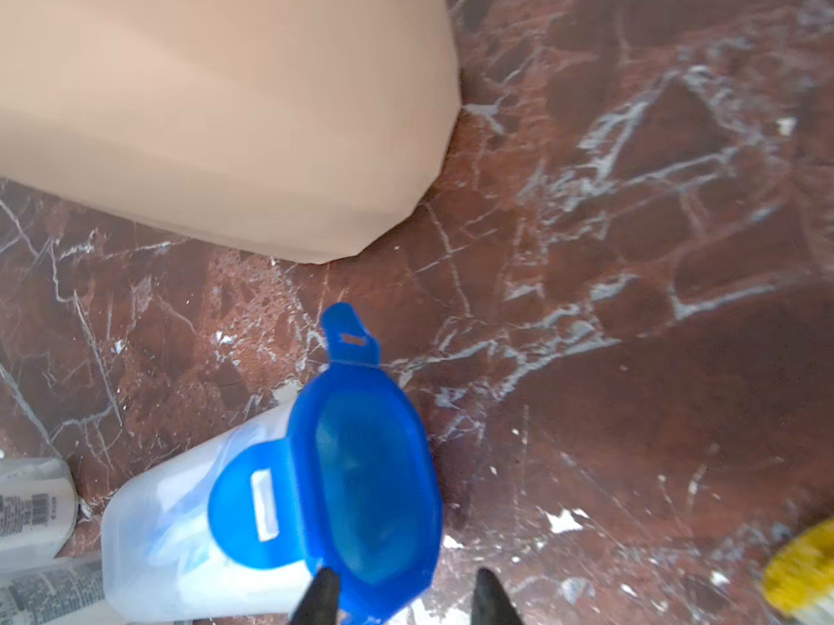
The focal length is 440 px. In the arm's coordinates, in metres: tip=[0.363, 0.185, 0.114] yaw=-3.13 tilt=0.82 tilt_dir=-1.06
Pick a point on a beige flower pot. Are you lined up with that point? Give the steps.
Beige flower pot: pixel (216, 89)
Spot straight below the gripper: (518, 518)
Offset right in the image ~ -0.045 m
Offset up in the image ~ 0.116 m
Image right, in the arm's axes = (cos(yaw), sin(yaw)) = (cos(-3.13), sin(-3.13)) = (-1.000, -0.012)
Image up, in the arm's axes = (-sin(yaw), cos(yaw)) = (0.012, -1.000)
Move = offset right * image right + offset up * image up = -0.045 * (-1.000, -0.012) + 0.116 * (0.012, -1.000) = (0.046, -0.115) m
Target = tip + move = (0.363, 0.185) + (0.046, -0.115) = (0.409, 0.070) m
Length of the move = sqrt(0.046**2 + (-0.115)**2) = 0.124 m
Lined up (within 0.02 m)? 0.124 >= 0.02, so no
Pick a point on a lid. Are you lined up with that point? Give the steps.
Lid: pixel (347, 474)
Spot straight below the gripper: (518, 518)
Offset right in the image ~ -0.042 m
Offset up in the image ~ 0.018 m
Image right, in the arm's axes = (cos(yaw), sin(yaw)) = (cos(-3.13), sin(-3.13)) = (-1.000, -0.012)
Image up, in the arm's axes = (-sin(yaw), cos(yaw)) = (0.012, -1.000)
Move = offset right * image right + offset up * image up = -0.042 * (-1.000, -0.012) + 0.018 * (0.012, -1.000) = (0.042, -0.017) m
Target = tip + move = (0.363, 0.185) + (0.042, -0.017) = (0.405, 0.168) m
Length of the move = sqrt(0.042**2 + (-0.017)**2) = 0.045 m
Lined up (within 0.02 m)? 0.045 >= 0.02, so no
